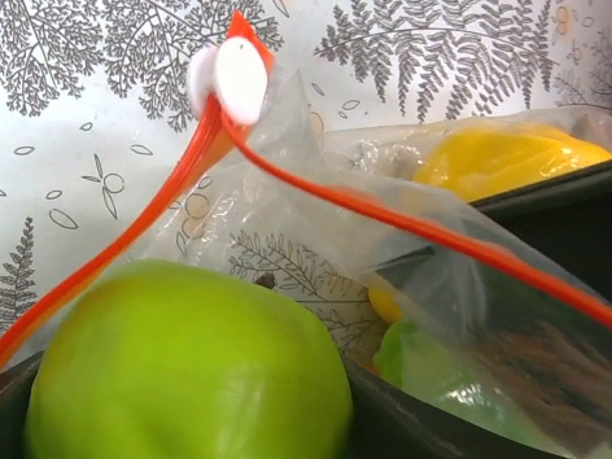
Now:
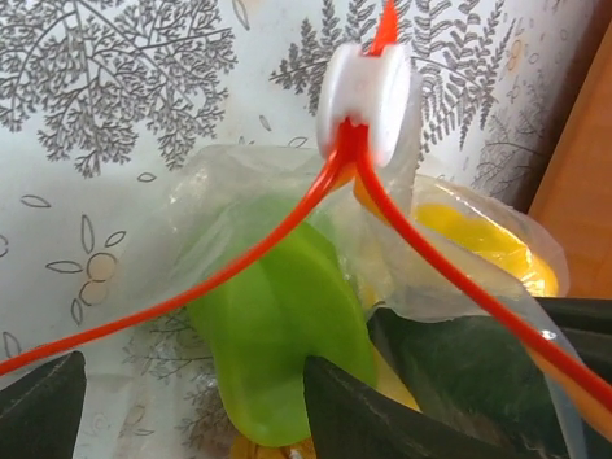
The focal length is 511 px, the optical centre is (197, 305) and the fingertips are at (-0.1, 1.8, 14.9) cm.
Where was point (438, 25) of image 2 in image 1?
[467, 0]
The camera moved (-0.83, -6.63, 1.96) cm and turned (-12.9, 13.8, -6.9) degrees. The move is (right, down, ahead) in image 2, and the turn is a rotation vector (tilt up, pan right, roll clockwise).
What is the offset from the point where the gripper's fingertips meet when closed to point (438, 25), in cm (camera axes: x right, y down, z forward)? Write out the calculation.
Same point in image 1: (467, 0)
Lens distortion: small
Without the rotation = (467, 0) rotated by (12.9, -13.8, 6.9) degrees = (397, -104)
Parallax in y = -104 - 25 = -129 px
Pixels from centre = -104 - 305 = -409 px
Depth = (focal length * move down - pixels from centre * move ahead) / parallax = (511 * (-6.63) - (-409) * 1.96) / (-129) = (-3387.93 - (-801.64)) / (-129) = -2586.29 / (-129) = 20.0 cm
Right of the camera: about 9.7 cm
Down from the camera: about -11.1 cm
Offset = (right, down, depth) - fingertips = (9.7, -11.1, 20.0) - (-0.1, 1.8, 14.9) = (9.8, -12.9, 5.1) cm
Is that point where the fingertips would close? no
